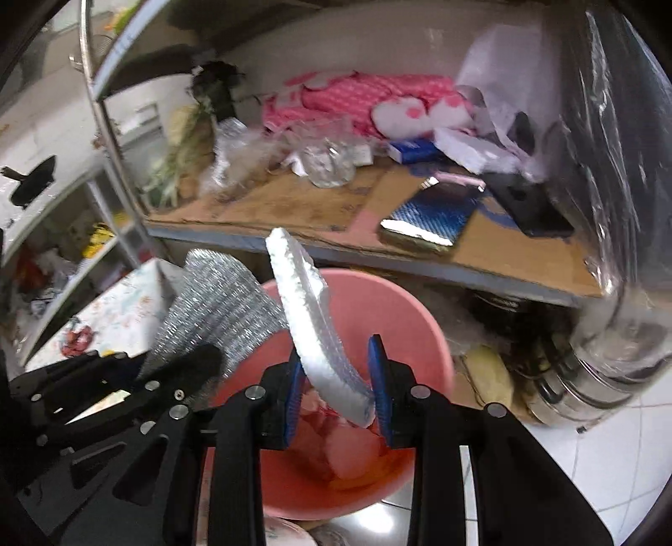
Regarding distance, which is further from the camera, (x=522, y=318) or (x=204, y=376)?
(x=522, y=318)

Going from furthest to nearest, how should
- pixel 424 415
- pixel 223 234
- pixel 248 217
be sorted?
pixel 223 234
pixel 248 217
pixel 424 415

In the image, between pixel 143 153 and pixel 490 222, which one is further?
pixel 143 153

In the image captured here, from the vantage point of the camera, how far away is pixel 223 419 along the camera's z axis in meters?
0.062

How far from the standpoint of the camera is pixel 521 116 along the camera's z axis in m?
0.277

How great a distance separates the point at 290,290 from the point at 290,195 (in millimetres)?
260

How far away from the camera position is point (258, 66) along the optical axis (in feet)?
1.561

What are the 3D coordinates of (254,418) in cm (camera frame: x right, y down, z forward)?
(-2.5, 4.3, 6.8)

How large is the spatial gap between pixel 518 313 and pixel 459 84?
437mm

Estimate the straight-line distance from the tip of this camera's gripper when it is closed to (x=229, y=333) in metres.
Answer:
0.065

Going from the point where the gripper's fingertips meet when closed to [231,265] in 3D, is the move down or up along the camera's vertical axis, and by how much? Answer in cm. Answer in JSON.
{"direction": "up", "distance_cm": 4.4}

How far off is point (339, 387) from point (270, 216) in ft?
0.853

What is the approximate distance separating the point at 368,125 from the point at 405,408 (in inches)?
18.09

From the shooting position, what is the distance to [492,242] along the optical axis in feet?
0.684

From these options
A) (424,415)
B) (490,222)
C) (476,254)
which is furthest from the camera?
(490,222)

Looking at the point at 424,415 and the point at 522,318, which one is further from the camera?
the point at 522,318

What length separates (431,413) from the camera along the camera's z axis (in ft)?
0.216

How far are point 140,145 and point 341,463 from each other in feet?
3.923

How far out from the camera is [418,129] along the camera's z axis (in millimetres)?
364

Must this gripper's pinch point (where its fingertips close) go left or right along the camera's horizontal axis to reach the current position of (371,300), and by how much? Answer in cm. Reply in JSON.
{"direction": "right", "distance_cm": 3.2}

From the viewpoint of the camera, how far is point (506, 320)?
44.7cm

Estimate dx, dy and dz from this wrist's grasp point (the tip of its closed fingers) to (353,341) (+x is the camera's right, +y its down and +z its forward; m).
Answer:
(0.017, 0.034, 0.148)

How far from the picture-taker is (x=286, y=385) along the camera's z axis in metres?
0.083

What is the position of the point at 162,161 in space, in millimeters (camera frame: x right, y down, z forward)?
(-344, -226, 386)

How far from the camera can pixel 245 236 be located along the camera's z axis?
33.8cm

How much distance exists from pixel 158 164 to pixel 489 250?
0.563 meters

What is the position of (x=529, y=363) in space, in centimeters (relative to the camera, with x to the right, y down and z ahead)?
(34.1, 15.4, 34.6)
